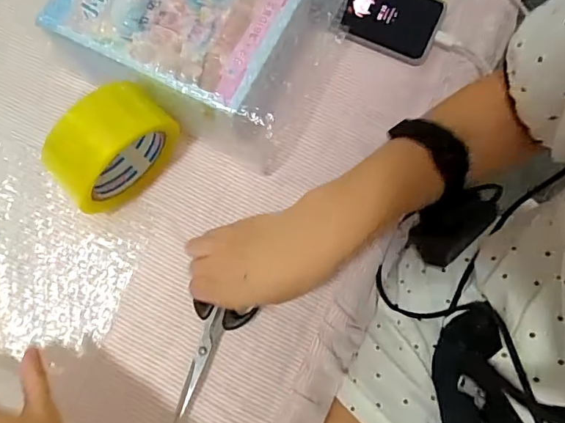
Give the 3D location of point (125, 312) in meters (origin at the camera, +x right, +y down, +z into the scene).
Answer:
(-0.142, 0.090, 0.406)

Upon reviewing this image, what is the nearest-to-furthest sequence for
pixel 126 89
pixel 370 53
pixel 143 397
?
1. pixel 126 89
2. pixel 143 397
3. pixel 370 53

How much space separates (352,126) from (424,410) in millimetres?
266

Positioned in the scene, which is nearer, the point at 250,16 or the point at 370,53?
the point at 250,16

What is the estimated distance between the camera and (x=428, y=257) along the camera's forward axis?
0.387 metres

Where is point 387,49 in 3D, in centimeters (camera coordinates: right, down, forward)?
(10.4, -16.5, 47.6)

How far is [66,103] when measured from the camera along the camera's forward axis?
1.418 ft

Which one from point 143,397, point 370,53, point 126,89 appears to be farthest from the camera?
point 370,53

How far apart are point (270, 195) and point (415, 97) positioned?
180 millimetres

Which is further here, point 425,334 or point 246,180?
point 425,334

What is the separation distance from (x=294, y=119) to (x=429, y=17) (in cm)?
17.4

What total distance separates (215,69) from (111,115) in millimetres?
93

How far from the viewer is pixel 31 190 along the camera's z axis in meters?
0.406

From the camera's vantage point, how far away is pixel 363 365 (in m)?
0.478

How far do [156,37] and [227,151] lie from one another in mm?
121

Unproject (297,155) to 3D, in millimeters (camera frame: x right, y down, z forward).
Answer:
(12, -54, 447)

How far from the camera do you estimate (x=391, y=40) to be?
476 millimetres

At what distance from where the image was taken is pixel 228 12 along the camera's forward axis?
382 mm

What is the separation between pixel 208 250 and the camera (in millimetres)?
367

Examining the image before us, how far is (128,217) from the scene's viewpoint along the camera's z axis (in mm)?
419

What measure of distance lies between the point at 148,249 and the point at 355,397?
23.7cm

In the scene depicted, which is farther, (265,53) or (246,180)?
(246,180)

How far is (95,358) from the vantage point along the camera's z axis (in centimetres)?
40.2
